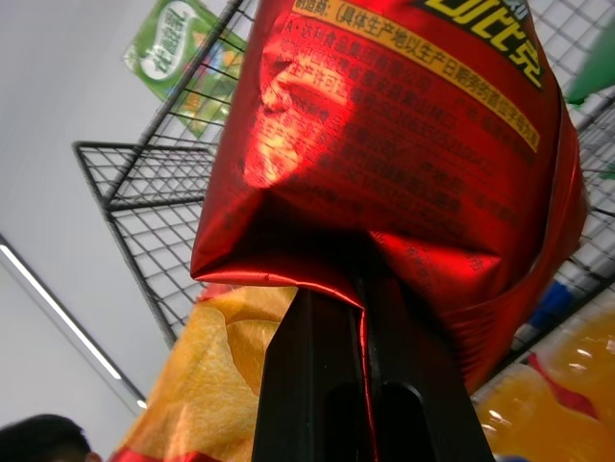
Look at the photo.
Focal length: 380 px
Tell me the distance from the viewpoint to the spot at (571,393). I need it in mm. around 209 mm
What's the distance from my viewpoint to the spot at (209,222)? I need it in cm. around 8.3 cm
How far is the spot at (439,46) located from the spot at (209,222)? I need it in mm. around 56 mm
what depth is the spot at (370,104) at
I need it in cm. around 6.6 cm
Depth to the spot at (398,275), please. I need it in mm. around 74 mm
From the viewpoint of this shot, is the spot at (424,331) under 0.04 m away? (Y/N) N
